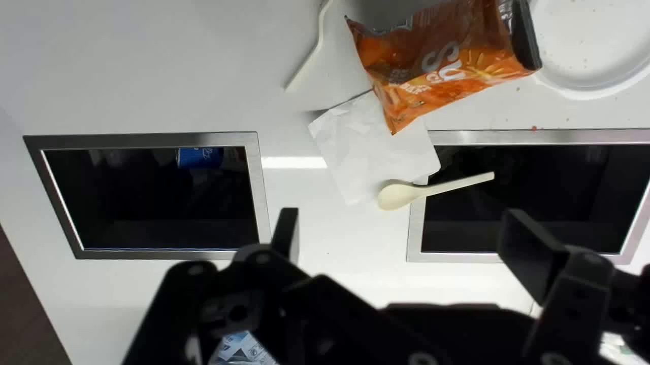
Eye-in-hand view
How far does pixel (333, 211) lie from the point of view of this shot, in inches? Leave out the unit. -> 18.8
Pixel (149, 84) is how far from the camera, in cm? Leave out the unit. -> 41.3
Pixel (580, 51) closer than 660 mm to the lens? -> yep
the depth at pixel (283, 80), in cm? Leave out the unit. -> 40.2
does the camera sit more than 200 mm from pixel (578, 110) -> yep
